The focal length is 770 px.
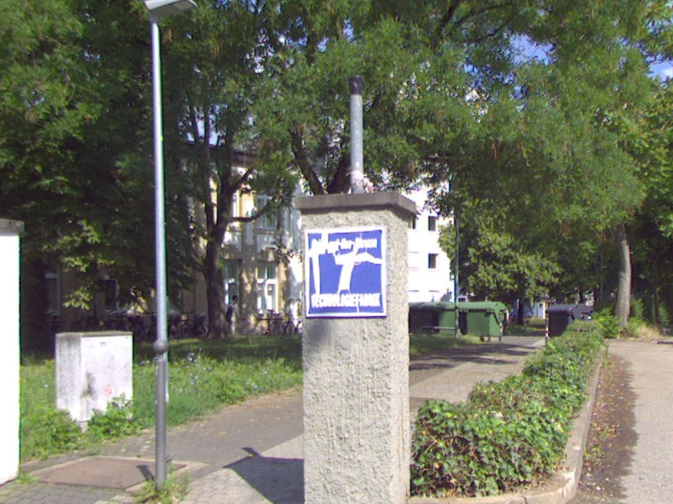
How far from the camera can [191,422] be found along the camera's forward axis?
8.11 meters

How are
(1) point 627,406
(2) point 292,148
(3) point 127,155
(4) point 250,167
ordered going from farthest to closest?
1. (4) point 250,167
2. (2) point 292,148
3. (3) point 127,155
4. (1) point 627,406

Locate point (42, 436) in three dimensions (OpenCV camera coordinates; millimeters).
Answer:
(-2596, 1576, 6702)

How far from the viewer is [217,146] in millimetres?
12815

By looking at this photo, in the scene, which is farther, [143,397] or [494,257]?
[494,257]

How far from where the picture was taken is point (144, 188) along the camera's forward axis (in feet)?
47.8

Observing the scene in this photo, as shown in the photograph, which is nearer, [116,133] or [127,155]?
[127,155]

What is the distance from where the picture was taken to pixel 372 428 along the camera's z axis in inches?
300

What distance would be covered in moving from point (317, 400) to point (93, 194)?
440 inches

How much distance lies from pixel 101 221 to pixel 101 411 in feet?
26.9

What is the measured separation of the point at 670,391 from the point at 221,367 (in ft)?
22.3

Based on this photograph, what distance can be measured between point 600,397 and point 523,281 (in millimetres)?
35011

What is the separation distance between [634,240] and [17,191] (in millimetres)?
27355

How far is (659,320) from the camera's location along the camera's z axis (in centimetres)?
3480

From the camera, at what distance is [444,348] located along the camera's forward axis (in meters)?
19.3

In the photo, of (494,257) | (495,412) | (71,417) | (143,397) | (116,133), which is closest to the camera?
(495,412)

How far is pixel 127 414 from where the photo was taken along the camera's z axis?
313 inches

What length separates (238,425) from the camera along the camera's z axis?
776 centimetres

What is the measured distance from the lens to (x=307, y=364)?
14.9ft

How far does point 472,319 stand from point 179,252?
1452cm

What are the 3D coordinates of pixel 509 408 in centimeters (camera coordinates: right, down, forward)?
(136, 118, 591)

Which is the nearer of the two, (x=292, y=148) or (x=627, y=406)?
(x=627, y=406)

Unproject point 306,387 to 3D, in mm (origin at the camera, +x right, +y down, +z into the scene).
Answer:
(-176, 779, 4518)
